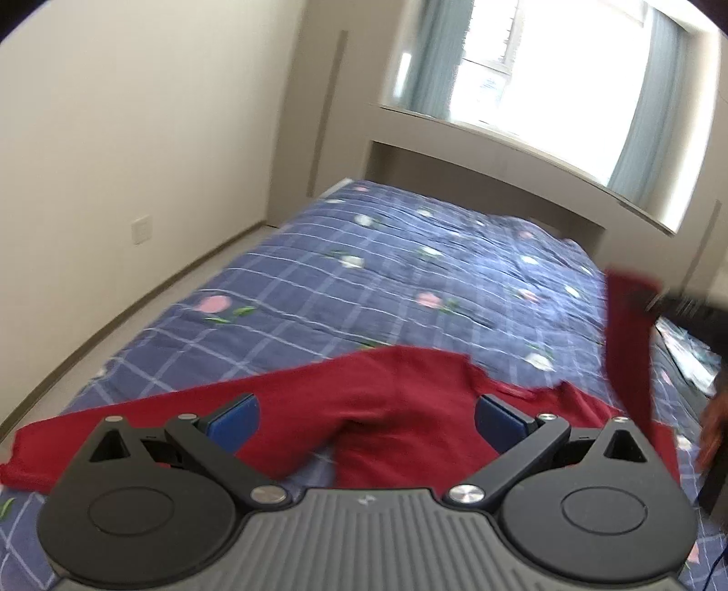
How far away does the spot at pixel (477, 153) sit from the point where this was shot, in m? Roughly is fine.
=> The spot at pixel (477, 153) lies at roughly 1.52 metres from the camera.
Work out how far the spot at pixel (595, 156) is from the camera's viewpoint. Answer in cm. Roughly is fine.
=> From the lens, the spot at pixel (595, 156) is about 171 centimetres away.
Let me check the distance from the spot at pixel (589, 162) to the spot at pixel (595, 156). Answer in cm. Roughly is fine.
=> The distance from the spot at pixel (589, 162) to the spot at pixel (595, 156) is 7 centimetres.
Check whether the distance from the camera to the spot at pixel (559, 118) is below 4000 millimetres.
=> yep
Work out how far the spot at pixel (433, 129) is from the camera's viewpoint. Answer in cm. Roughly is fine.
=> From the lens, the spot at pixel (433, 129) is about 151 centimetres away.
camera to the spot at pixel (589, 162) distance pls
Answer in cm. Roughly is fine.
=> The distance from the camera to the spot at pixel (589, 162) is 175 centimetres.
